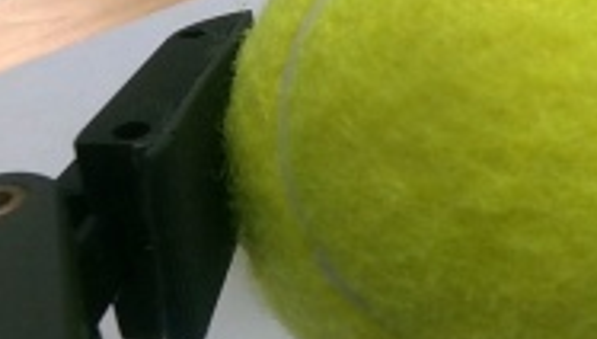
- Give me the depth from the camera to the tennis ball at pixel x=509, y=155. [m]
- I'd say 0.068 m.
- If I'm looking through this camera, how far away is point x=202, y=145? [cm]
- I'd estimate 9.1 cm.
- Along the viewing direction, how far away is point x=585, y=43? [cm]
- That's 6.6 cm.
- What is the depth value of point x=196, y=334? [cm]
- Maybe 9.2 cm.
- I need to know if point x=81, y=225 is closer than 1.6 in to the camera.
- no
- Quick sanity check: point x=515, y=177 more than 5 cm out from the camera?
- yes
